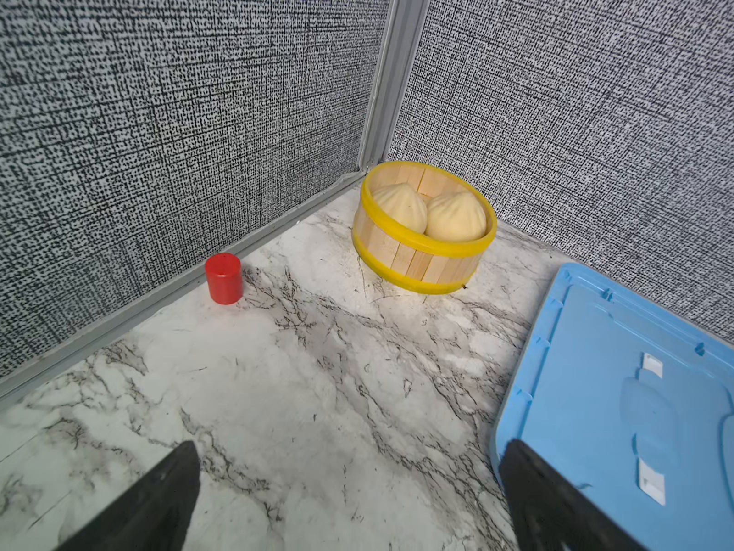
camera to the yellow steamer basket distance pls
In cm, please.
Approximately 32.5 cm.

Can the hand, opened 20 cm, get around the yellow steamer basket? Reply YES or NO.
YES.

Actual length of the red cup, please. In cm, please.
Approximately 4.4 cm.

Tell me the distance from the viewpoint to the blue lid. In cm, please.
Approximately 29.6 cm.

